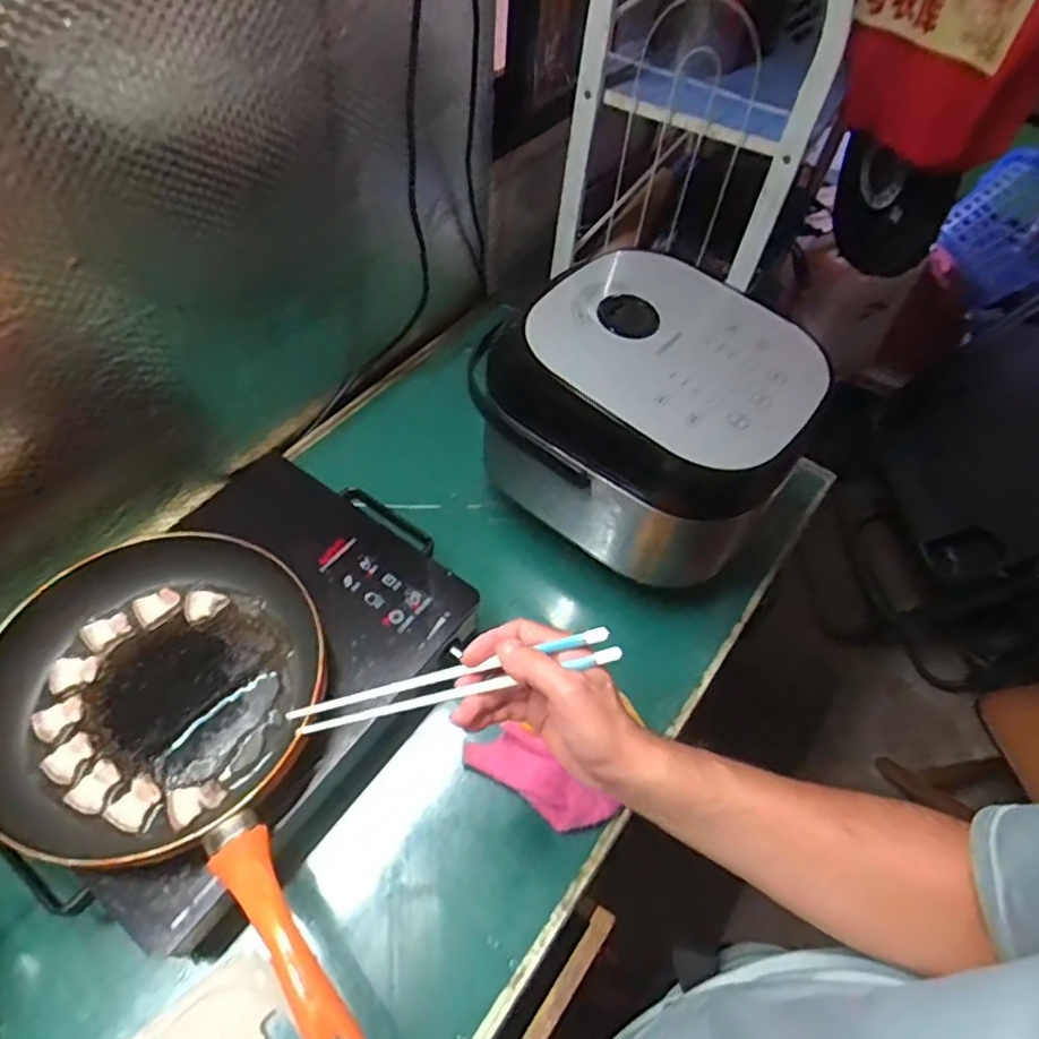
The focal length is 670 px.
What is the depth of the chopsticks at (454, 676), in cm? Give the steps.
Edge pixels: (286, 719), (604, 642)
Actual size ~ 22.7 cm
Size in pixels = sqrt((604 - 286)**2 + (719 - 642)**2) = 327 px
Distance = focal length * actual size / size in pixels = 670 * 22.7 / 327 = 46.5 cm
